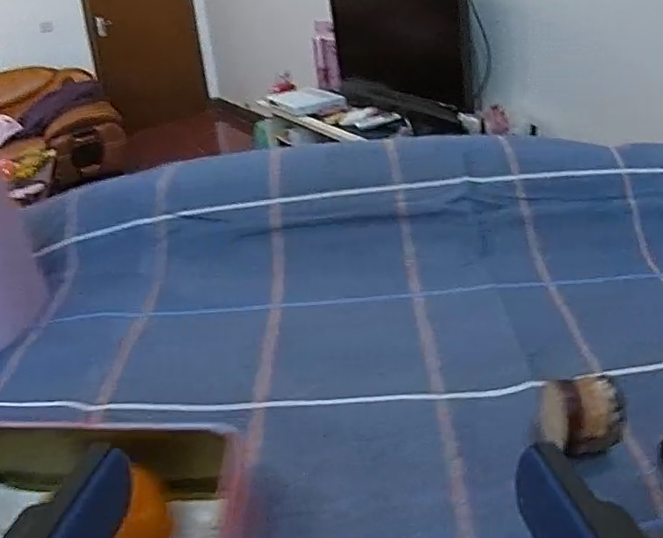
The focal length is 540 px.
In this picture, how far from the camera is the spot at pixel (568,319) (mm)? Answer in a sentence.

From the lens, the spot at pixel (568,319) is about 297 mm away.

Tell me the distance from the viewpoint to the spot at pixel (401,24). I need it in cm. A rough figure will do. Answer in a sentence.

From the lens, the spot at pixel (401,24) is about 166 cm away.

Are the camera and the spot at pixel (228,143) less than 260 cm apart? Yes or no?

no

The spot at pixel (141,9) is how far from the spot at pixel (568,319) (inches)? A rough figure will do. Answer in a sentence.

The segment joining the spot at pixel (568,319) and the spot at pixel (141,9) has a length of 167 in.

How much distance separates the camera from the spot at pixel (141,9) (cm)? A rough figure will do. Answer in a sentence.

From the lens, the spot at pixel (141,9) is about 363 cm away.

